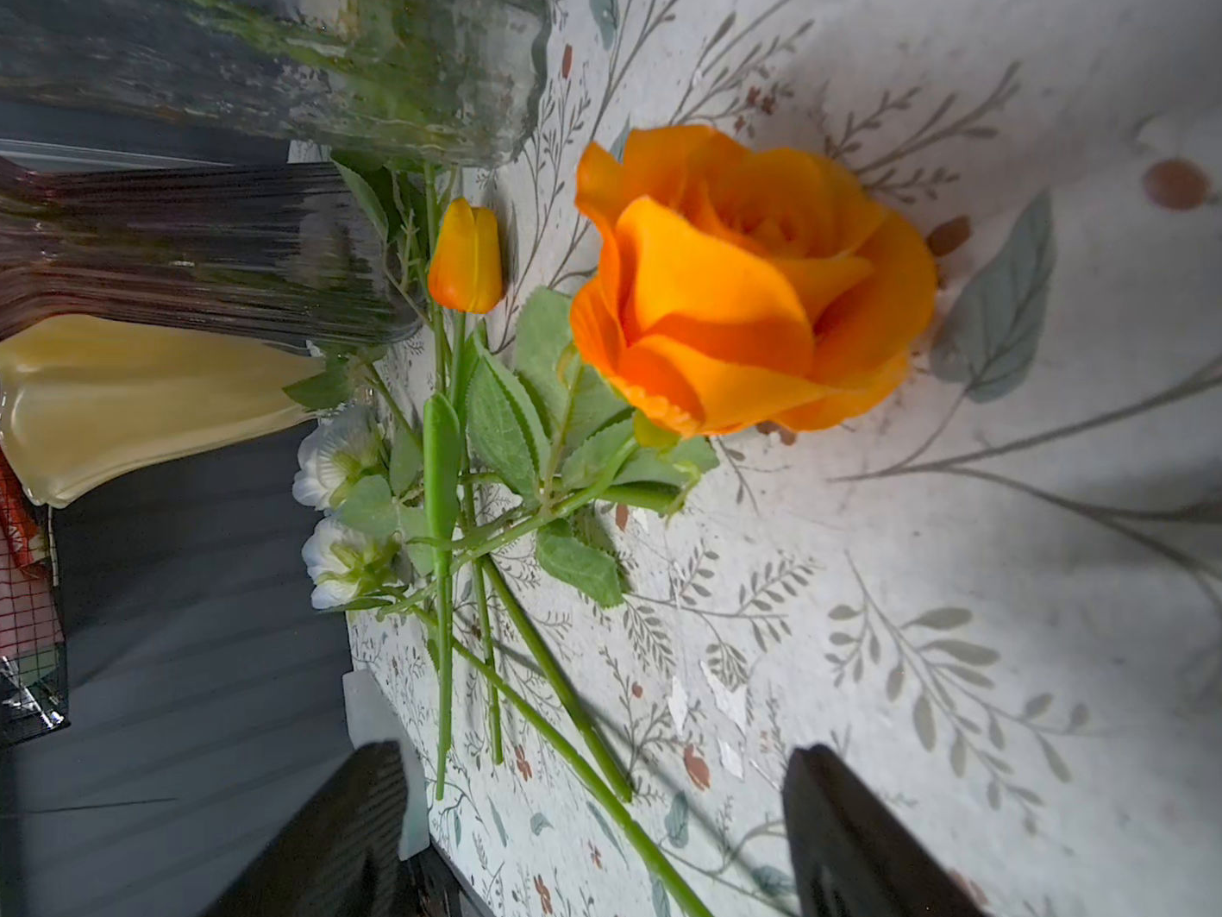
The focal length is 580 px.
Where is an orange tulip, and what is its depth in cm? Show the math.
Location: (465, 272)
Edges: (436, 248), (500, 266)
Size in the image = √((500 − 436)² + (266 − 248)²) = 66 px
Physical size ≈ 2.8 cm
Depth = focal length × physical size ÷ size in the image = 580 × 2.8 ÷ 66 = 24.6 cm
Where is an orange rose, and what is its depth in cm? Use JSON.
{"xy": [753, 311], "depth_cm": 9.5}
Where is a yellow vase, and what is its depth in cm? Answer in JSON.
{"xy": [120, 398], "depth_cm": 40.2}
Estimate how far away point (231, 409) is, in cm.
45.1
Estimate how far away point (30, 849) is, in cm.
61.2
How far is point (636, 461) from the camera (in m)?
0.18
